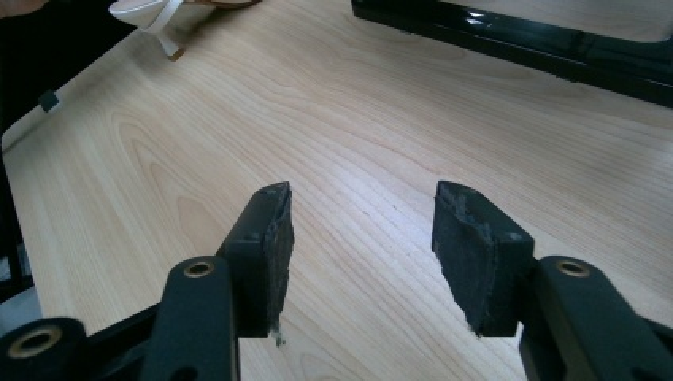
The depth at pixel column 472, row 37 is 24.8 cm.
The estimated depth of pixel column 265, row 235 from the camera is 7.4 cm.
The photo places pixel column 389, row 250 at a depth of 19.6 cm.
